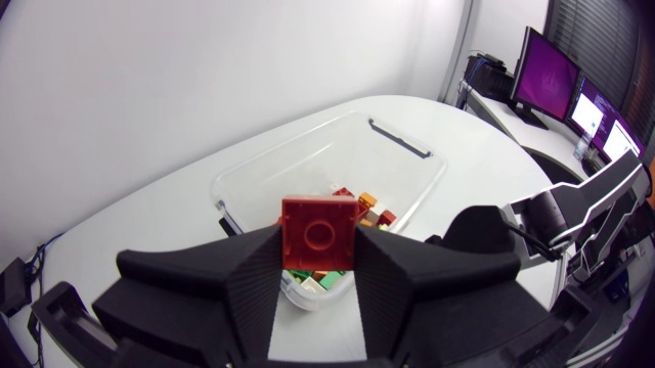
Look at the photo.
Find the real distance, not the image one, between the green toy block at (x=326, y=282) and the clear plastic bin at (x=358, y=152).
About 24 cm apart.
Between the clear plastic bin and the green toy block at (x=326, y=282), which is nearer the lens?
I'd say the green toy block.
